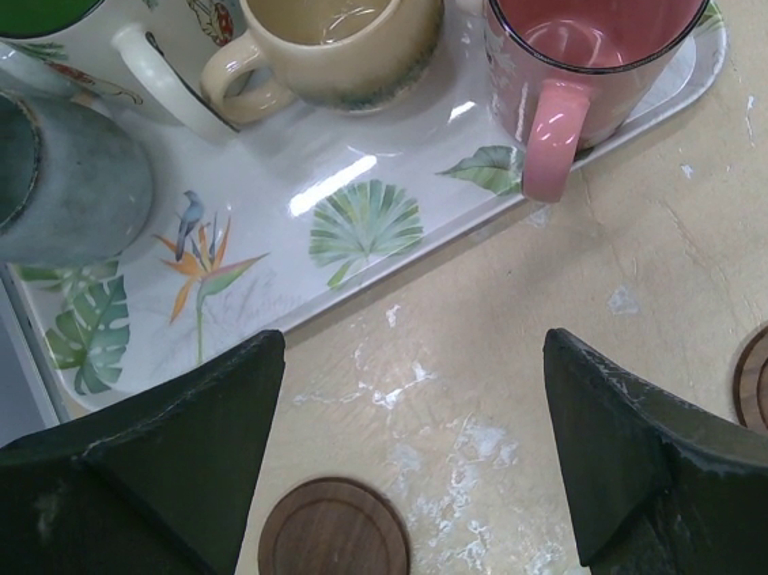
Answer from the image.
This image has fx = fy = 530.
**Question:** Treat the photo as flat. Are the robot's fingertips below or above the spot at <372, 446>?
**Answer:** Above

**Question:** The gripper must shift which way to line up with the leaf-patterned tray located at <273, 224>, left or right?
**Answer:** Left

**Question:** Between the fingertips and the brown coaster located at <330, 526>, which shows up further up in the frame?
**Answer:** The fingertips

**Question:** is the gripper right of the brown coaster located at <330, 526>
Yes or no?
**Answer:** Yes

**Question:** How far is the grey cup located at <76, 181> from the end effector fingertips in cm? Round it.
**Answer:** 22 centimetres

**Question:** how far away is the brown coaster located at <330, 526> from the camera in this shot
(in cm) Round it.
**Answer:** 30 centimetres

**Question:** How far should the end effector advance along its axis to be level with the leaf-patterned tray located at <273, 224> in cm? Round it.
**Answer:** 15 centimetres

